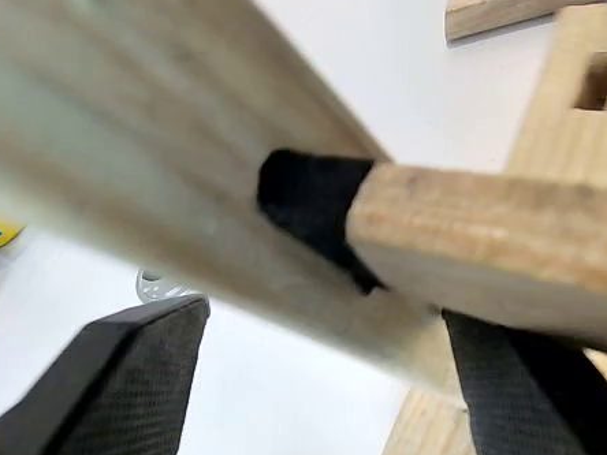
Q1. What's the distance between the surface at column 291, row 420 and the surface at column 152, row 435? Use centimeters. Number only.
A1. 12.1

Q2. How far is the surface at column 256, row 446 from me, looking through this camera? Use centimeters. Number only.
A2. 17.8

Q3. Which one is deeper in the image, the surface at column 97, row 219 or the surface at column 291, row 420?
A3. surface at column 291, row 420

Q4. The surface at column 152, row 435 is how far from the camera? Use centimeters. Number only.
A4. 7.0

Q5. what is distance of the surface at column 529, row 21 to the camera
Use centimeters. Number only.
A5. 25.6

